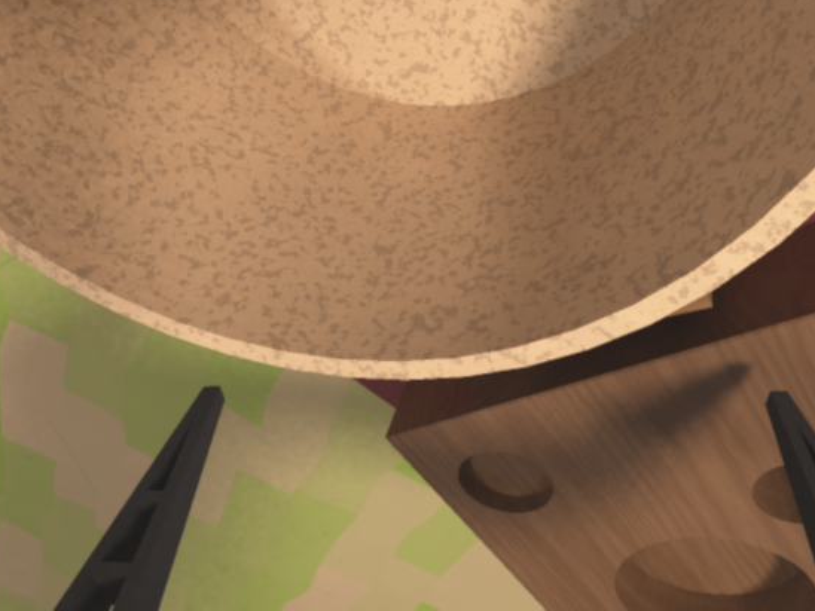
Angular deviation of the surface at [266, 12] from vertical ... 90°
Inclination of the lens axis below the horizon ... 46°
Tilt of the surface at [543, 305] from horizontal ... 87°
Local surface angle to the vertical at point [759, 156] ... 6°
